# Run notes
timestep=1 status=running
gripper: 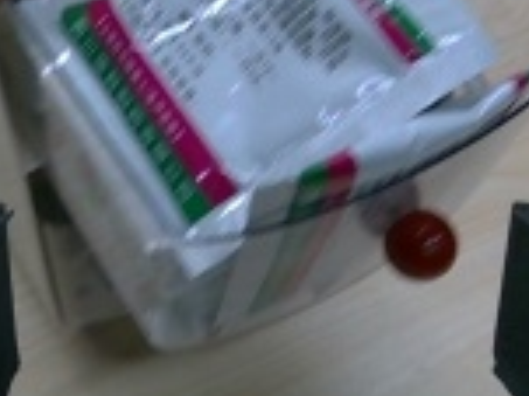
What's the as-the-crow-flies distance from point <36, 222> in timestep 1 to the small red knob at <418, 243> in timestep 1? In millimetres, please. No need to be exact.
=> 115
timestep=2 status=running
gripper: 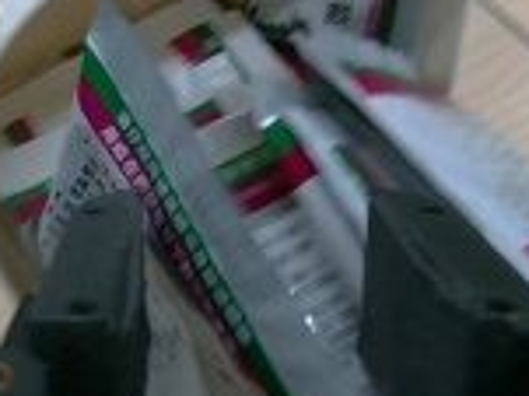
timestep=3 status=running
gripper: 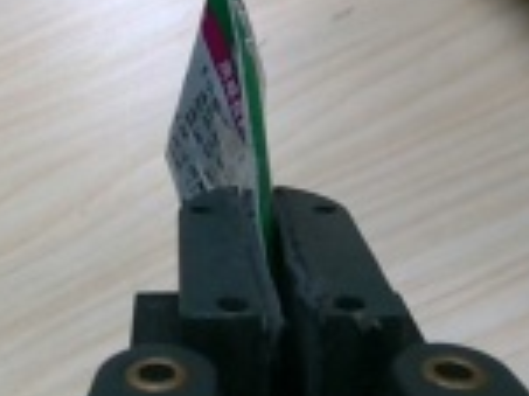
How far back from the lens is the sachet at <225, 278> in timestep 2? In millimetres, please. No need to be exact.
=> 101
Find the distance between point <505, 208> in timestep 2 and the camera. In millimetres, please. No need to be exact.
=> 138
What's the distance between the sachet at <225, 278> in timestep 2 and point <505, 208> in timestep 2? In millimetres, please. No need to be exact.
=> 61
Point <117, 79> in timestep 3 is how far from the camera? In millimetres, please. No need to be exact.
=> 292
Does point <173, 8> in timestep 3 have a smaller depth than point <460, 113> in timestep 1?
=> No.
